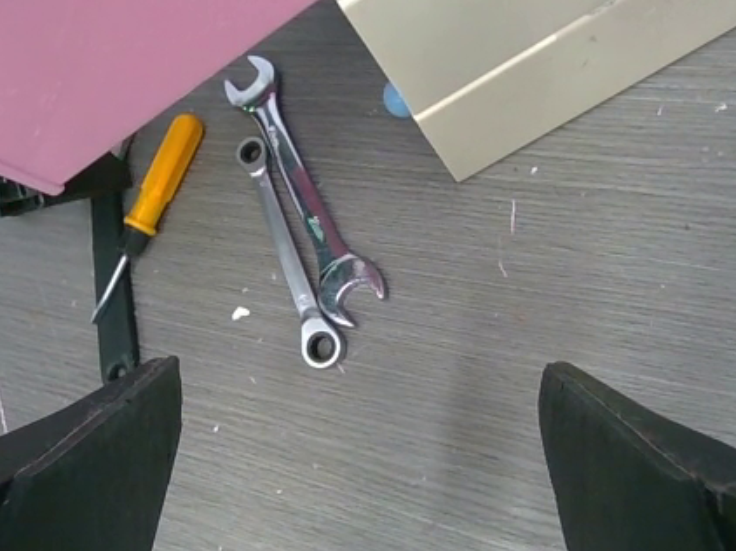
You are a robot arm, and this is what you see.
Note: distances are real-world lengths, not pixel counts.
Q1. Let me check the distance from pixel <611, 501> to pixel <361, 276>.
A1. 25 cm or so.

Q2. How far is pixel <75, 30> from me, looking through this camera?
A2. 17 cm or so.

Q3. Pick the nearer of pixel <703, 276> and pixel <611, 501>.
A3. The nearer one is pixel <611, 501>.

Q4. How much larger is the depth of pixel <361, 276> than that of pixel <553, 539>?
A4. Just about 5 cm.

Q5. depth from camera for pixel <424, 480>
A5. About 32 cm from the camera.

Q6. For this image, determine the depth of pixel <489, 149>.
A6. I'd say 32 cm.

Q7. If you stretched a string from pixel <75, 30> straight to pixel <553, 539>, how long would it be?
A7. approx 27 cm

